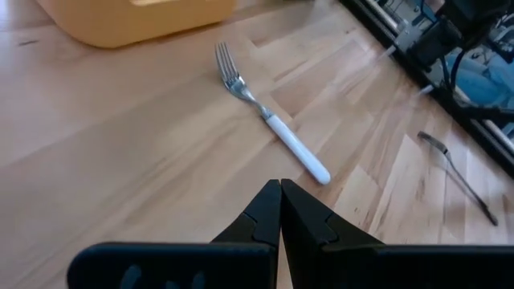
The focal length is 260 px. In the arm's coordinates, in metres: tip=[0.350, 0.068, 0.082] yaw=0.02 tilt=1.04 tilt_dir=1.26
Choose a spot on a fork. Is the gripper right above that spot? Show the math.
Fork: pixel (234, 83)
Going straight down, the gripper lands at: (208, 243)
Gap right in the picture ≈ 0.006 m
Gap up in the picture ≈ 0.154 m
Picture right, in the arm's axes = (cos(yaw), sin(yaw)) = (cos(0.02), sin(0.02)) = (1.000, 0.020)
Picture up, in the arm's axes = (-sin(yaw), cos(yaw)) = (-0.020, 1.000)
Move = gap right × picture right + gap up × picture up = 0.006 × (1.000, 0.020) + 0.154 × (-0.020, 1.000) = (0.003, 0.154) m
Goal = tip + move = (0.350, 0.068) + (0.003, 0.154) = (0.353, 0.222) m
Length of the move = √(0.003² + 0.154²) = 0.154 m
Lined up (within 0.02 m)? 0.154 ≥ 0.02, so no
